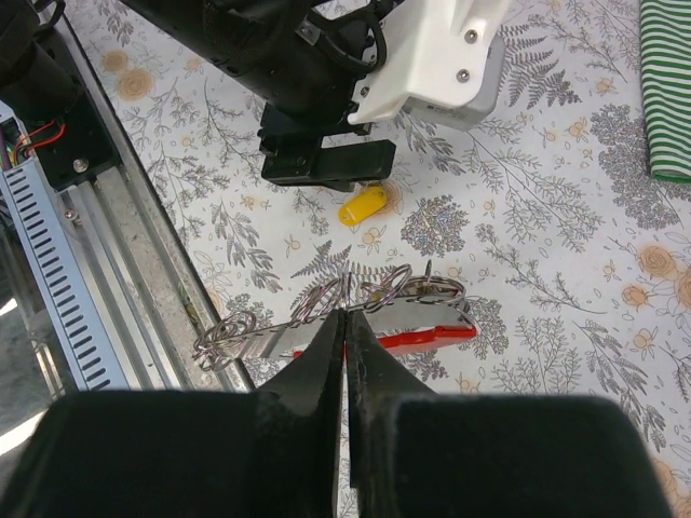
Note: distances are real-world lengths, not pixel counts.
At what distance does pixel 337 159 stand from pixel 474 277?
18.1cm

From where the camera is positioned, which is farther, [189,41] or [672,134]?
[672,134]

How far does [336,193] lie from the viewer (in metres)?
0.400

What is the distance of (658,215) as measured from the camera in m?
0.379

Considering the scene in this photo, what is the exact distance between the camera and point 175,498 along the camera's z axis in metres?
0.029

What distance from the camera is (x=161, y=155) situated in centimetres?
42.2

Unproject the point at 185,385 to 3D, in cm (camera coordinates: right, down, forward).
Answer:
(-14.1, 10.5, 36.1)

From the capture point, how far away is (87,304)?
15.13 inches

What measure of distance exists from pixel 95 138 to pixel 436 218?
0.345 meters

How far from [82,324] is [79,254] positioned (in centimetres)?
6.8

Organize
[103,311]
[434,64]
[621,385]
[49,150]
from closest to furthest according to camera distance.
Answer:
[434,64]
[621,385]
[103,311]
[49,150]

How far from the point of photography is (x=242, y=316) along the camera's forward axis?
372 millimetres

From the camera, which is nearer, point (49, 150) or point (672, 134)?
point (672, 134)

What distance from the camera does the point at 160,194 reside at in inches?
16.14

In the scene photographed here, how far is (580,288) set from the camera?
365mm

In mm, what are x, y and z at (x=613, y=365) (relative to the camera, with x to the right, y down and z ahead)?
(219, 84, 347)

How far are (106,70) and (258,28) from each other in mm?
361

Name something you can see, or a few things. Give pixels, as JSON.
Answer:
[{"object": "keyring", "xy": [423, 338]}]
